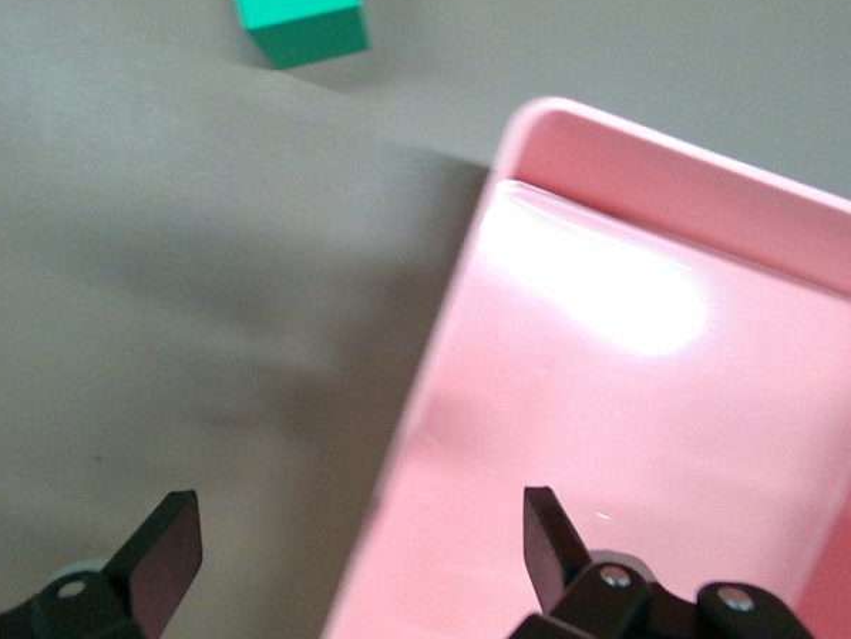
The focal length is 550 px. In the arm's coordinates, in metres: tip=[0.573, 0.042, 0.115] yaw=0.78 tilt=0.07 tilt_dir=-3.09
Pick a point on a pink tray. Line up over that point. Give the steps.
Pink tray: pixel (641, 350)
Spot straight below the gripper: (387, 400)
Error right in the image ≈ 0.127 m
Error up in the image ≈ 0.025 m
Image right, in the arm's axes = (cos(yaw), sin(yaw)) = (cos(0.78), sin(0.78)) = (0.711, 0.703)
Image up, in the arm's axes = (-sin(yaw), cos(yaw)) = (-0.703, 0.711)
Move = error right · image right + error up · image up = 0.127 · (0.711, 0.703) + 0.025 · (-0.703, 0.711) = (0.073, 0.107) m
Goal = tip + move = (0.573, 0.042) + (0.073, 0.107) = (0.646, 0.149) m
Length of the move = √(0.073² + 0.107²) = 0.130 m
Lined up before moving (within 0.02 m)? 0.130 ≥ 0.02, so no
